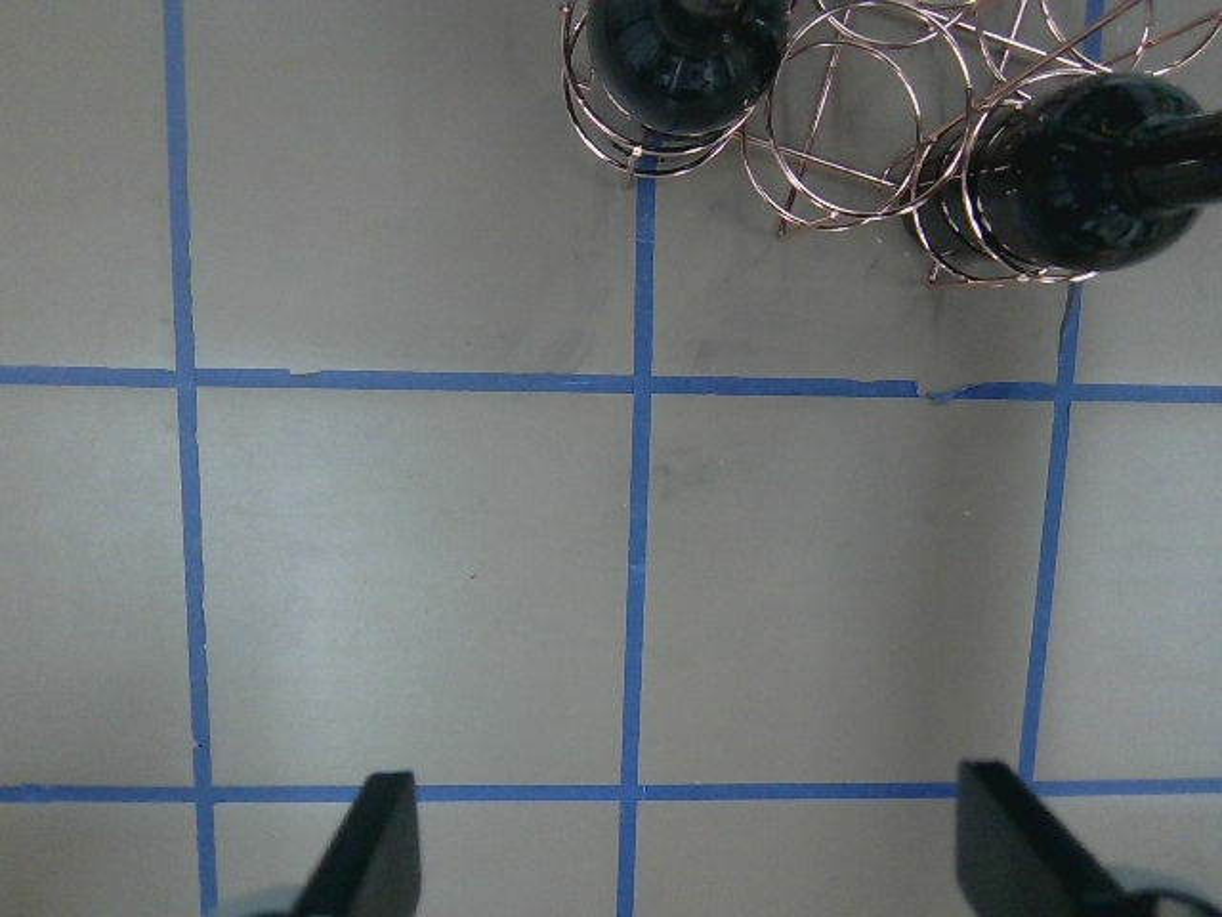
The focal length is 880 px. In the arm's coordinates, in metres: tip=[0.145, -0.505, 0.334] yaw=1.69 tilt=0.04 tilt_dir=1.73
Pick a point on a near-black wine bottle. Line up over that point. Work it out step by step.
Near-black wine bottle: pixel (684, 65)
Spot straight below the gripper: (615, 509)
Offset right in the picture ≈ 0.019 m
Offset up in the picture ≈ 0.176 m
Picture right, in the arm's axes = (cos(yaw), sin(yaw)) = (cos(1.69), sin(1.69)) = (-0.119, 0.993)
Picture up, in the arm's axes = (-sin(yaw), cos(yaw)) = (-0.993, -0.119)
Move = offset right × picture right + offset up × picture up = 0.019 × (-0.119, 0.993) + 0.176 × (-0.993, -0.119) = (-0.177, -0.002) m
Goal = tip + move = (0.145, -0.505) + (-0.177, -0.002) = (-0.032, -0.507) m
Distance to move = √((-0.177)² + (-0.002)²) = 0.177 m
Lined up before moving (within 0.02 m)? 0.177 ≥ 0.02, so no
